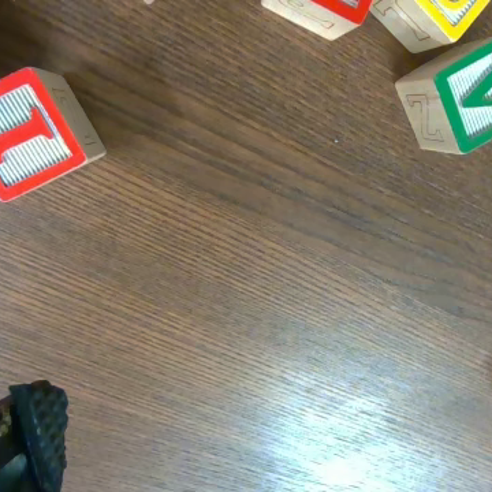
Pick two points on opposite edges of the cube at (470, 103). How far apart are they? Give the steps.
True span: about 3.3 cm
Edge pixels: (449, 51), (486, 141)
Span in pixels = sqrt((486 - 449)^2 + (141 - 51)^2) = 97 px
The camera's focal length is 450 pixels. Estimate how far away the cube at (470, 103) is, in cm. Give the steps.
Depth = focal length * true span / span in pixels = 450 * 3.3 / 97 = 15.3 cm
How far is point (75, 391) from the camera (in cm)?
18.6
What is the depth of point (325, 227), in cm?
18.5
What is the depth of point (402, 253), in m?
0.194
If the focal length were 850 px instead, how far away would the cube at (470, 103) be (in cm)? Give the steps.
Depth = focal length * true span / span in pixels = 850 * 3.3 / 97 = 28.9 cm
